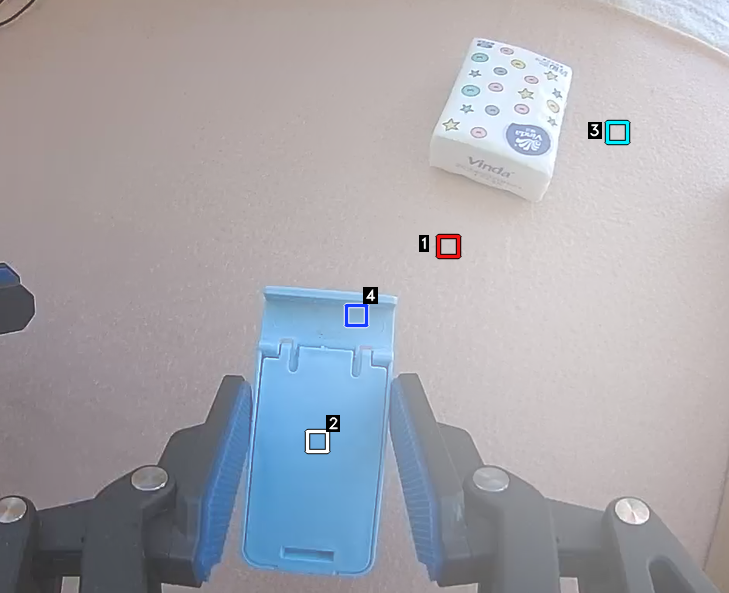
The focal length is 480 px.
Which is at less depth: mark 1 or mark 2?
Mark 2 is nearer.

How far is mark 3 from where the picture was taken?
About 21.8 cm from the camera.

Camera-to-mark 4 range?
About 12.8 cm.

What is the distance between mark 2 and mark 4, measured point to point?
Best guess: 3.5 cm.

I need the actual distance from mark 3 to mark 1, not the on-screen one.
Around 12.0 cm.

